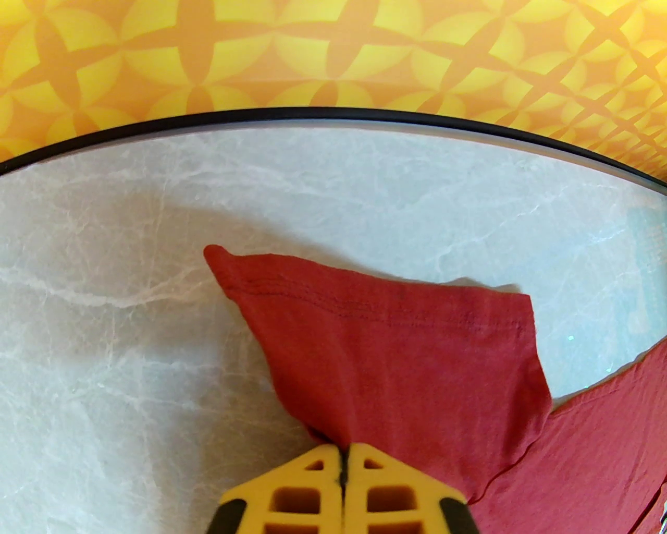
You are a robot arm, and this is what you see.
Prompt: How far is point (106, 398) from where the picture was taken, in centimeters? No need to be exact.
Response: 13 cm

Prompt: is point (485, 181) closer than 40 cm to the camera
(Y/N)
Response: Y

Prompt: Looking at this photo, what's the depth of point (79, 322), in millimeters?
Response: 138 mm

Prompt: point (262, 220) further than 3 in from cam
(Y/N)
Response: Y

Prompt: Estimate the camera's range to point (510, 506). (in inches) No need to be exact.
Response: 7 in

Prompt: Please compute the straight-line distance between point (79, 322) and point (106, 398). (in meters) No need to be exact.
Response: 0.04 m

